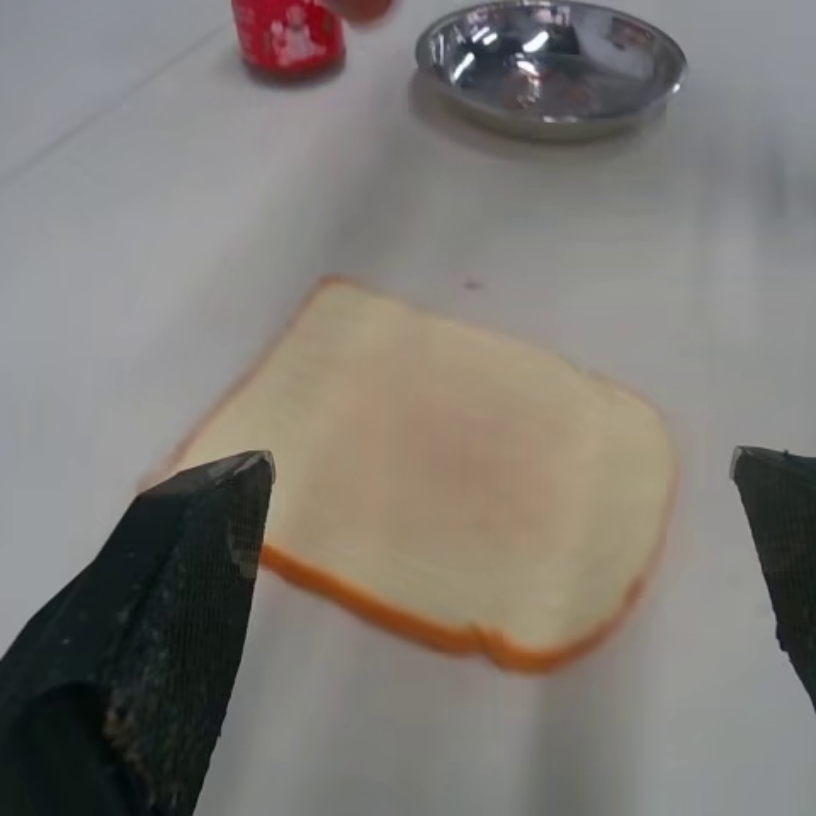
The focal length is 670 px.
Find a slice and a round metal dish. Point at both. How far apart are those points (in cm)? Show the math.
Slice: at (449, 493), depth ≈ 20.9 cm
Round metal dish: at (551, 65), depth ≈ 37.9 cm
Gap in the image plane ≈ 23.1 cm
Depth gap = 37.9 - 20.9 = 17.0 cm
Distance = sqrt(gap in the image plane^2 + depth gap^2) = sqrt(23.1^2 + 17.0^2) = 28.7 cm
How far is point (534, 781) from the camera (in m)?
0.16
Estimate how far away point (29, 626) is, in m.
0.06
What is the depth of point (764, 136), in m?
0.35
